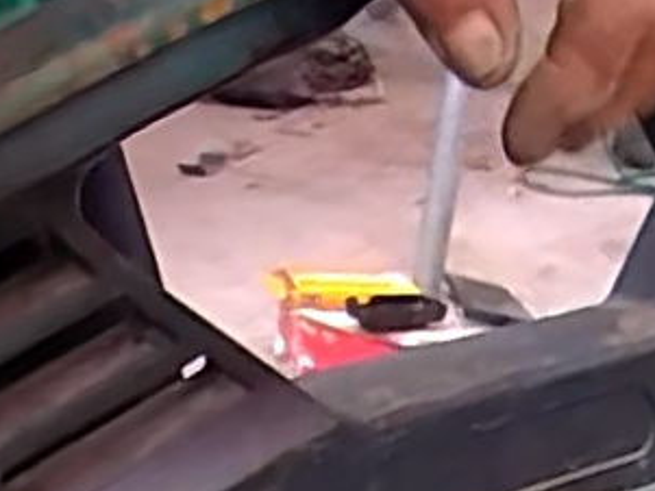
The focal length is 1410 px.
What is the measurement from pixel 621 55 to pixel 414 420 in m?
0.137

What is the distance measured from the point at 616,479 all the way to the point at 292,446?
0.451 ft

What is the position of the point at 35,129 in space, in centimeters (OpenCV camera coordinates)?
(-6.8, -2.7, 33.6)

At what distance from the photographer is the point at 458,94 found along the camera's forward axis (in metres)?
1.544

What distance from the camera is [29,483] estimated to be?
0.381m

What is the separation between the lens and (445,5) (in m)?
0.319

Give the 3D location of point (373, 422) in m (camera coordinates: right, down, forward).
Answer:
(0.014, 0.052, 0.414)

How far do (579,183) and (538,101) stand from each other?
2.326m

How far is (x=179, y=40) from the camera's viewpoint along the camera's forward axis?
13.58 inches

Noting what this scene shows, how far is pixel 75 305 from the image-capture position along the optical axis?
1.211 feet

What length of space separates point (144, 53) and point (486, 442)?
175 millimetres

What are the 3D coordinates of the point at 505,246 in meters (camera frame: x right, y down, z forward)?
(0.314, 0.002, 2.471)

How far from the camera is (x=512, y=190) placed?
2581 millimetres

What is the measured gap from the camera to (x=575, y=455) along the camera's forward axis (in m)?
0.468

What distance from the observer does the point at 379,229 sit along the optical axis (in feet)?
8.772

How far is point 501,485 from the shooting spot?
44.8 centimetres
